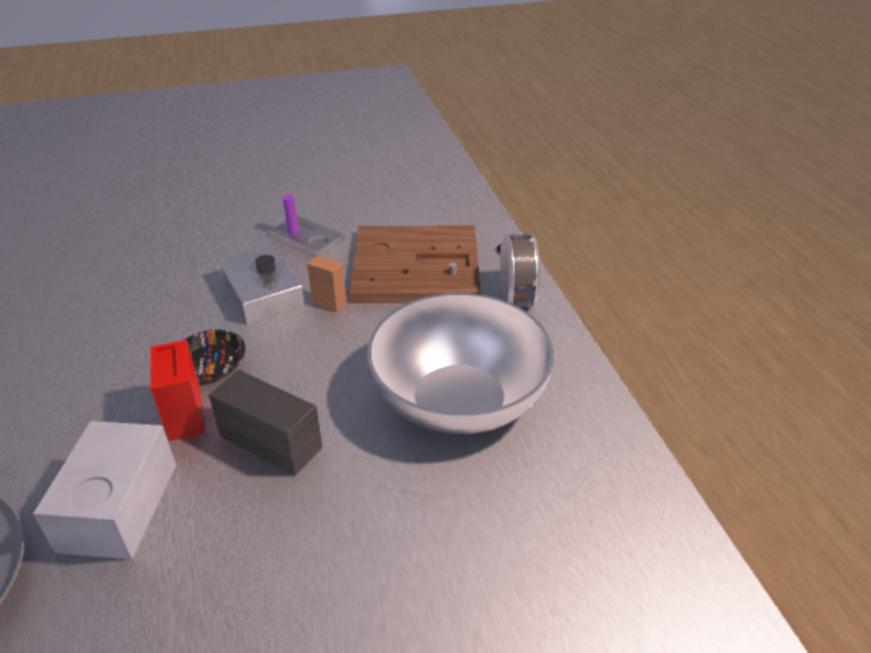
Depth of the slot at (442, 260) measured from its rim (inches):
0.3 inches
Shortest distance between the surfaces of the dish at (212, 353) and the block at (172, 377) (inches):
0.2 inches
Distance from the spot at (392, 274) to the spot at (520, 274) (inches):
6.7 inches
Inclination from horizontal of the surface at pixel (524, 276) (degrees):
64 degrees
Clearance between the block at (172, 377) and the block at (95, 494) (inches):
1.1 inches
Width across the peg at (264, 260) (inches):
0.9 inches
